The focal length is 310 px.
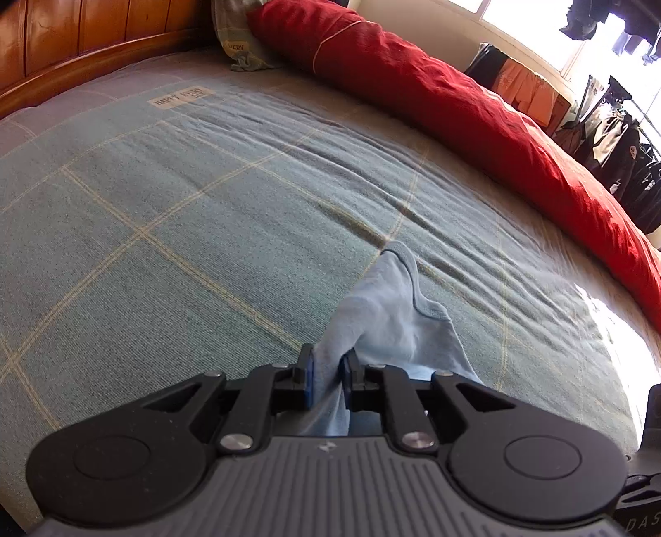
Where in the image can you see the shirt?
(393,305)

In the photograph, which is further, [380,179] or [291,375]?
[380,179]

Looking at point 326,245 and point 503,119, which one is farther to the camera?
point 503,119

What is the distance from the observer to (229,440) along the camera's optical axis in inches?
2.37

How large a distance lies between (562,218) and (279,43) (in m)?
0.786

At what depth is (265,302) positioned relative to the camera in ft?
0.698

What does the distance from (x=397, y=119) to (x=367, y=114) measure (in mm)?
81

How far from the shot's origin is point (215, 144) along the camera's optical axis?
323mm

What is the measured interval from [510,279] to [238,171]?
0.358 metres

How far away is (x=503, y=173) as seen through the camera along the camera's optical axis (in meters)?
0.559

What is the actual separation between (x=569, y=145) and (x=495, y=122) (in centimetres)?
150.9

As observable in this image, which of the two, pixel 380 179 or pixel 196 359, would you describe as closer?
pixel 196 359

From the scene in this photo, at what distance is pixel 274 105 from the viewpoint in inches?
18.00

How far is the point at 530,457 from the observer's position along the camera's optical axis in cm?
4.7

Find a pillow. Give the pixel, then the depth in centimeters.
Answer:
(237, 37), 55.3 centimeters

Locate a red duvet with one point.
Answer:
(454, 95)

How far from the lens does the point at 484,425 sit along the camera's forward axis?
0.205ft

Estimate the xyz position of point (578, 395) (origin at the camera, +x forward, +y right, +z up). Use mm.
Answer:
(269, 315, -146)

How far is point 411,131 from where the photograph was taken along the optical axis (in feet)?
1.888

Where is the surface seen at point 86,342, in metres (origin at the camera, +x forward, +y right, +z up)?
(0.150, -0.153, -0.040)
